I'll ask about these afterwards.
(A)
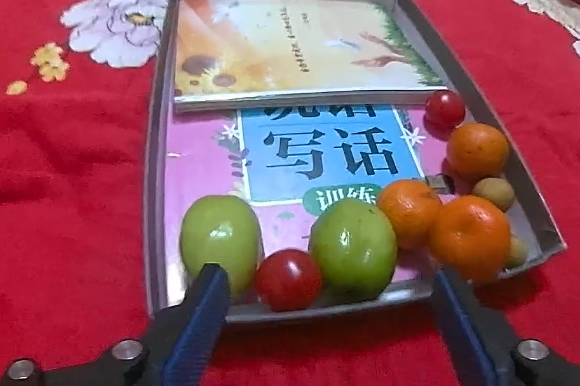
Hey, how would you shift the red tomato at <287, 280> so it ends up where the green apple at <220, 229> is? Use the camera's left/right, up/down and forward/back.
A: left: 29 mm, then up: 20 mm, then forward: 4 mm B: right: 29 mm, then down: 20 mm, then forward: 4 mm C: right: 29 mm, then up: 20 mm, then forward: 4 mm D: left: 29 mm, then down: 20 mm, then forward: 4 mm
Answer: A
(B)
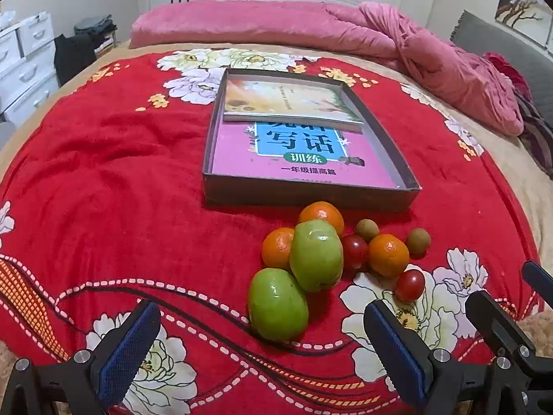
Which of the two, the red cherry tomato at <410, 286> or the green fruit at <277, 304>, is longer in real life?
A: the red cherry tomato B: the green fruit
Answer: B
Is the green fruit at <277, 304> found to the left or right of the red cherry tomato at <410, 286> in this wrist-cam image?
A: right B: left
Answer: B
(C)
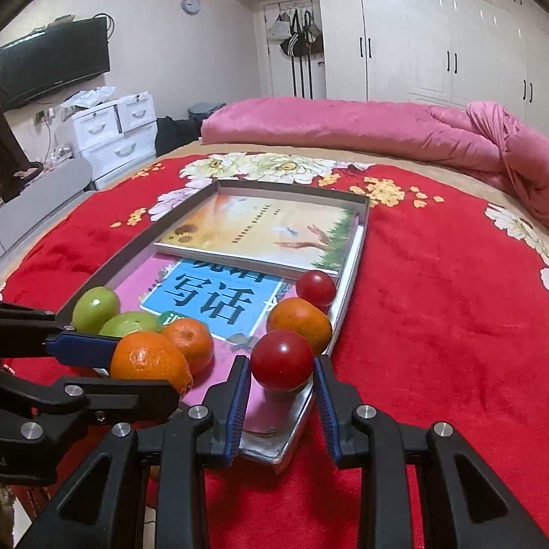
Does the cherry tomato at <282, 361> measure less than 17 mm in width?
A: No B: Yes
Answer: A
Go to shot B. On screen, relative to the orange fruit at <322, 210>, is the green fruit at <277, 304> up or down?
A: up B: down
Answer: B
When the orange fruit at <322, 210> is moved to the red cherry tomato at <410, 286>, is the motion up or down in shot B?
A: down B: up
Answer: A
